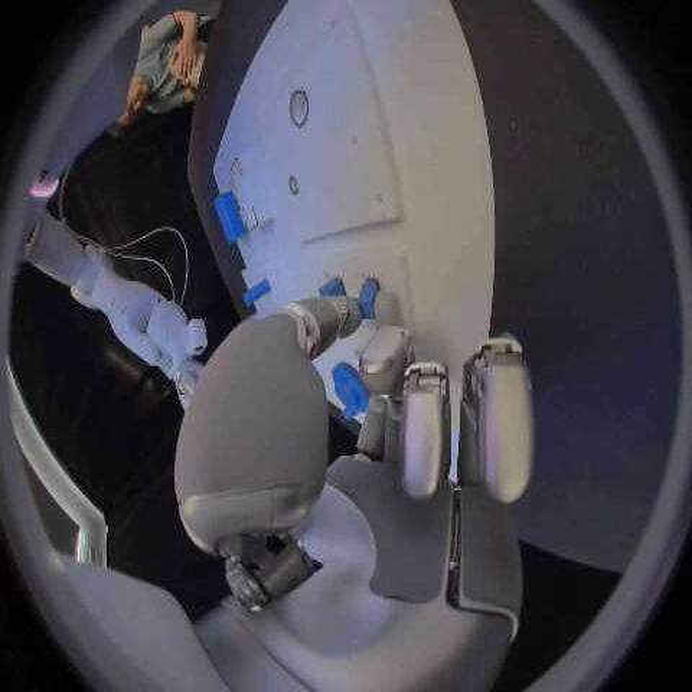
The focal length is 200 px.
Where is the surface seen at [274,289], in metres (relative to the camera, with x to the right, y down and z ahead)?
(-0.110, -0.069, 0.273)

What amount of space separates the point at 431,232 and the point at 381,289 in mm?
47

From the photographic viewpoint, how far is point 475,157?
0.202 ft

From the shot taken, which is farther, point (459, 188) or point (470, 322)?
point (470, 322)

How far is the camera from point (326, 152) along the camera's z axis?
10.4 centimetres

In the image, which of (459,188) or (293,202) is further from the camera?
(293,202)

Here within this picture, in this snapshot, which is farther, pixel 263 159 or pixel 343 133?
pixel 263 159

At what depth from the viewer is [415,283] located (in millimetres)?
119

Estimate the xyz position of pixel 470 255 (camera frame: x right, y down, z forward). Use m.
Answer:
(0.064, -0.038, 0.087)

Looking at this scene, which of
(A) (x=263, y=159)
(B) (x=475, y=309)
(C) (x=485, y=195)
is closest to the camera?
(C) (x=485, y=195)

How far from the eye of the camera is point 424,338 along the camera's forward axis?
13.5 cm

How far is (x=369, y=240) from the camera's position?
0.413 ft

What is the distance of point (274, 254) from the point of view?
0.227 meters

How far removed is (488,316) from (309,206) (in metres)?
0.142

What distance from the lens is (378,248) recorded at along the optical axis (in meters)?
0.123

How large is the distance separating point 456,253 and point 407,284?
0.118ft

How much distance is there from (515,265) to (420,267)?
55 millimetres

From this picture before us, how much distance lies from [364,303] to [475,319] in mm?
70

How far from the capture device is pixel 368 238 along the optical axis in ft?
0.414

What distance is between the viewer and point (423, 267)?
4.32 inches

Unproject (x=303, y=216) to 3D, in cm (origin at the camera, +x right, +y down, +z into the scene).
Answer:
(-3.9, -8.9, 15.1)

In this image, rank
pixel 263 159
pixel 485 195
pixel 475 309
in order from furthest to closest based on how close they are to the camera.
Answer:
1. pixel 263 159
2. pixel 475 309
3. pixel 485 195

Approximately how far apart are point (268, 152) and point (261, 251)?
0.434 feet
